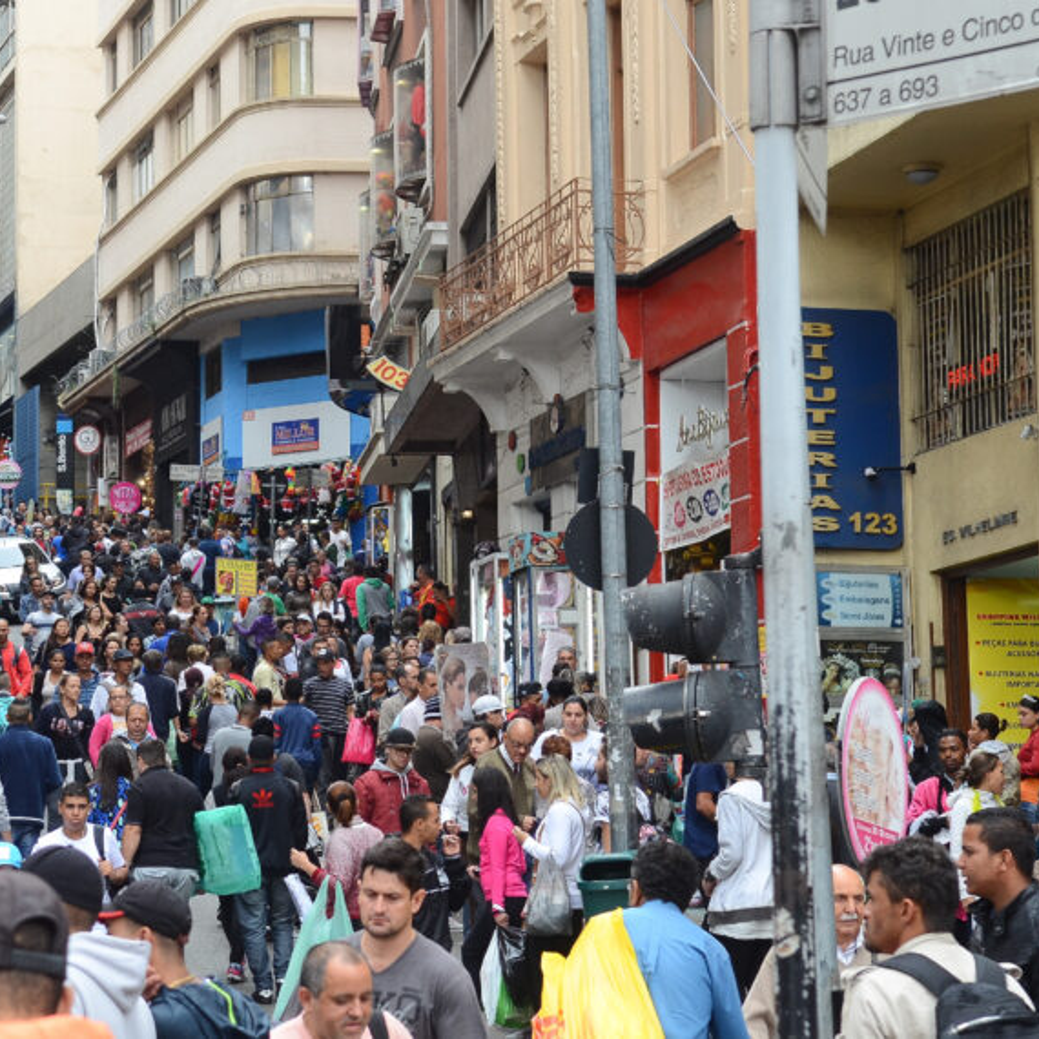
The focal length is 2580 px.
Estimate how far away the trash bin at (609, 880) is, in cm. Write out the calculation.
Endpoints: (603, 852), (603, 913)
True size: about 27.3 cm
Apparent size = 913 - 852 = 61 px
Depth = focal length * true size / apparent size = 2580 * 27.3 / 61 = 1154.7 cm
